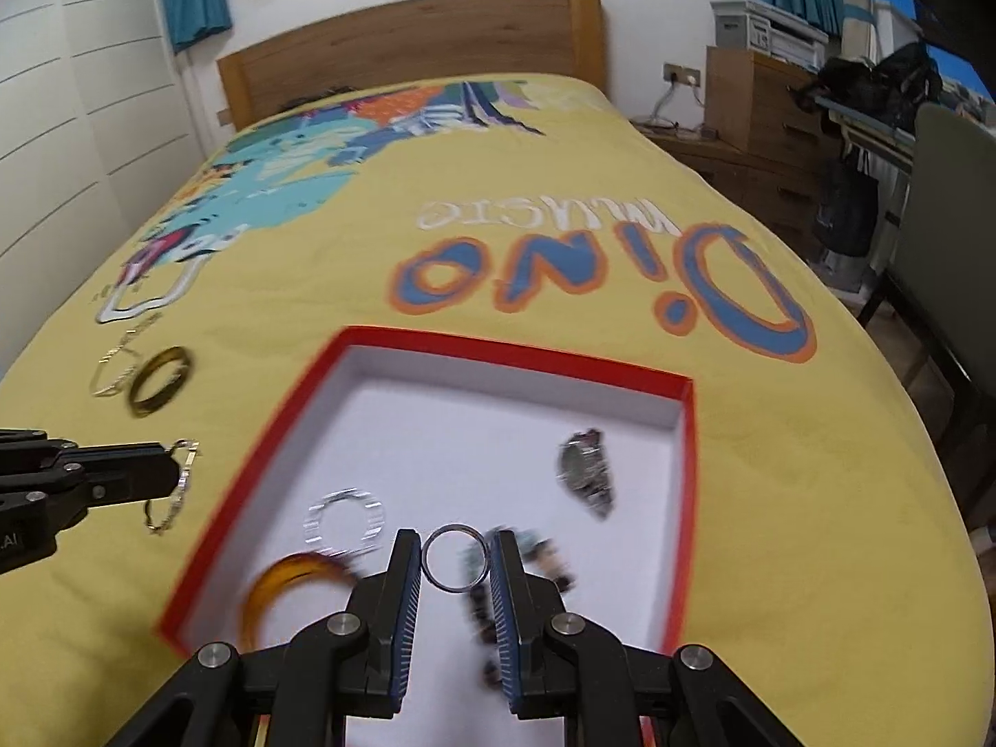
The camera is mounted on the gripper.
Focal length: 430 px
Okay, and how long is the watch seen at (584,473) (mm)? Approx. 37 millimetres.
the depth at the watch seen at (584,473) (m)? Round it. Approx. 0.20 metres.
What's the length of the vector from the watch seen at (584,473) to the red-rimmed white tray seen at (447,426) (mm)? Approx. 82 millimetres.
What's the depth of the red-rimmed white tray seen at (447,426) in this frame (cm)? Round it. Approx. 24 centimetres.
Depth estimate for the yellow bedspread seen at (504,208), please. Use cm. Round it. Approx. 42 centimetres.
